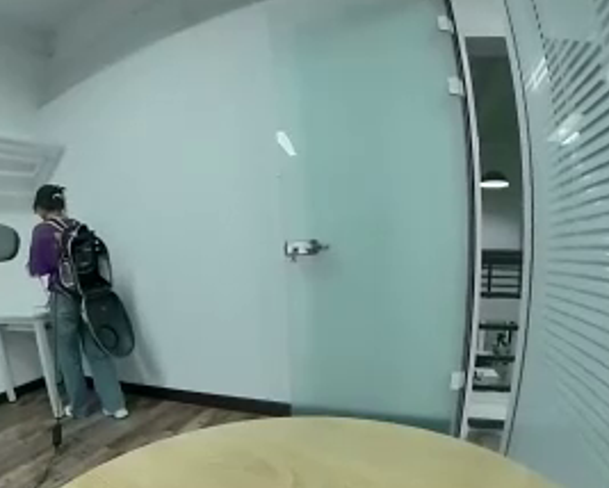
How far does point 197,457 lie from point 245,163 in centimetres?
175.1

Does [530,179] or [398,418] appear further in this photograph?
[398,418]

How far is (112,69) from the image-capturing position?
2.295m

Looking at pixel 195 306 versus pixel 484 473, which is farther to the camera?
pixel 195 306

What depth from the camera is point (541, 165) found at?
667mm

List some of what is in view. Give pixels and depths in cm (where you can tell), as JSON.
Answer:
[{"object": "backpack", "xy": [85, 256], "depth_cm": 199.0}, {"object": "frosted glass door", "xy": [370, 231]}]

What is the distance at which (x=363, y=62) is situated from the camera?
1722mm

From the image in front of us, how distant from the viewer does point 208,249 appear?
2.005 meters

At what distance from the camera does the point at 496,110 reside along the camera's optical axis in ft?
5.426

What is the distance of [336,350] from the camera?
1.720 meters

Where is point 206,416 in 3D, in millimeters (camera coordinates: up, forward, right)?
(-1037, 1864, -598)

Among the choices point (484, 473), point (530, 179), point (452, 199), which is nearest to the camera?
point (484, 473)

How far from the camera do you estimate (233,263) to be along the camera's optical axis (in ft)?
6.392

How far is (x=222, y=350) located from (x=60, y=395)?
4.809 feet

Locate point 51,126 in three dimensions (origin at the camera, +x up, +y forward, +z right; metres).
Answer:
(1.111, 2.516, -2.036)

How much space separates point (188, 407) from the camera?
1994 millimetres

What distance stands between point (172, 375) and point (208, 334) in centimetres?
45.8

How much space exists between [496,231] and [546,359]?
120.8 centimetres
